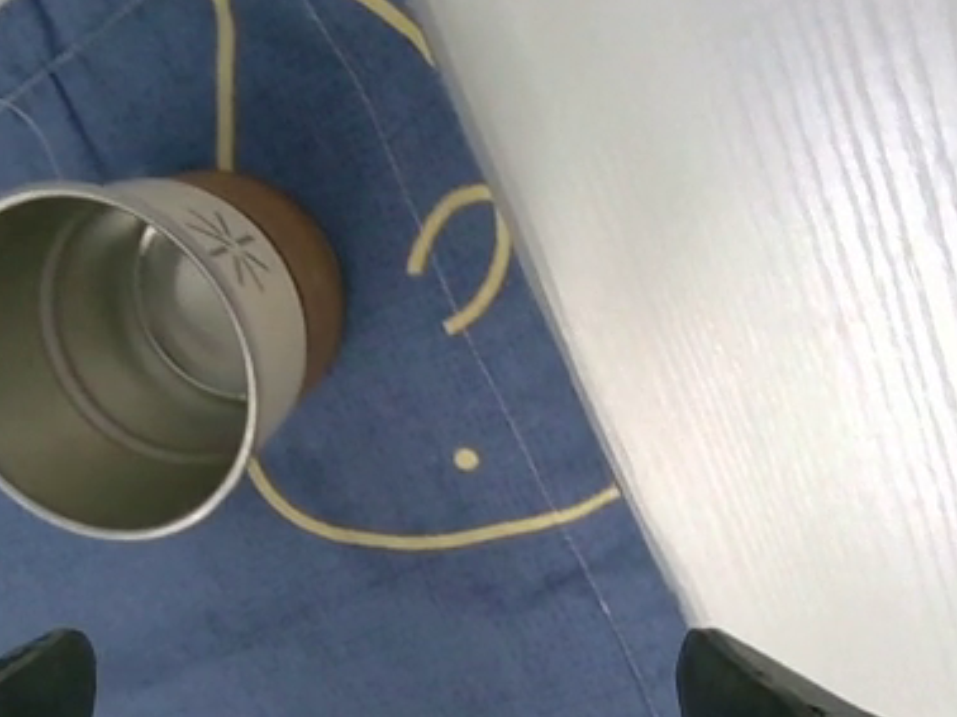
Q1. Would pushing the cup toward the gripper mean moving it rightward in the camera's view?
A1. yes

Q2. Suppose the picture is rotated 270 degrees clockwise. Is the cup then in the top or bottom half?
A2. bottom

